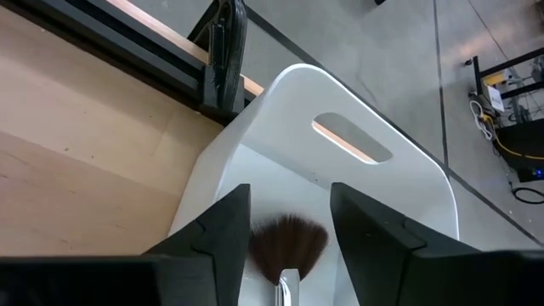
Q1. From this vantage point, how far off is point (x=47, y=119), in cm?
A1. 12.4 cm

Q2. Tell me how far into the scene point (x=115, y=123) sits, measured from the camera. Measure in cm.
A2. 14.1 cm

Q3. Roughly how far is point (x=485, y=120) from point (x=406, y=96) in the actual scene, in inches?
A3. 71.1 in

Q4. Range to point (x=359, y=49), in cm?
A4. 205.1 cm

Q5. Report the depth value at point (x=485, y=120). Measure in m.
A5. 3.354 m

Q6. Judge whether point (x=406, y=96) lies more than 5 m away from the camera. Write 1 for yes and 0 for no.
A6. 0

